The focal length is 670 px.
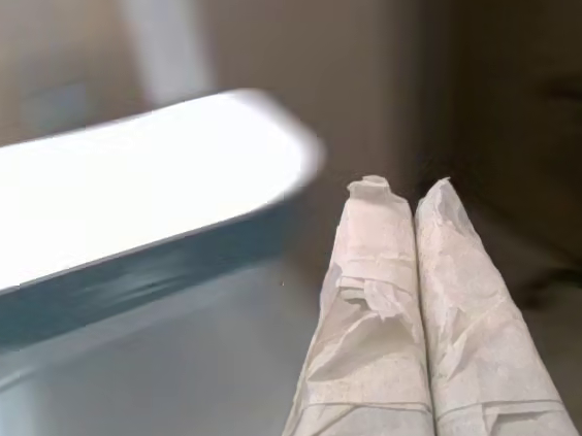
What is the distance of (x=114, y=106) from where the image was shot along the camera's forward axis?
3.170 ft

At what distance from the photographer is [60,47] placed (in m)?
0.884

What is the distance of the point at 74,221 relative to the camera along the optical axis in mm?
571

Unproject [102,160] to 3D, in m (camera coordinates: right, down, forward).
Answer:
(-0.180, -0.055, 0.671)

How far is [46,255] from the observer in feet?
1.723

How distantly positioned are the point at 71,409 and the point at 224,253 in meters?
0.304

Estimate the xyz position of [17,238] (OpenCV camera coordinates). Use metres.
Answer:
(-0.214, 0.017, 0.547)

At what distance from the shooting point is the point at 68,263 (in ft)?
1.677

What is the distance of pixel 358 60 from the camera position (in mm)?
1124

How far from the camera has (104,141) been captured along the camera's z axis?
0.711 m

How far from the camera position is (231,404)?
70.8cm

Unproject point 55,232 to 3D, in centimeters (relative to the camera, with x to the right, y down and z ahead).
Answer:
(-18.6, 1.2, 55.4)

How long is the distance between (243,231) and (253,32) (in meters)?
0.542

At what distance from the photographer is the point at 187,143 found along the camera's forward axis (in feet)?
2.252

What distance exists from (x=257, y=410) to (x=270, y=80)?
553 mm
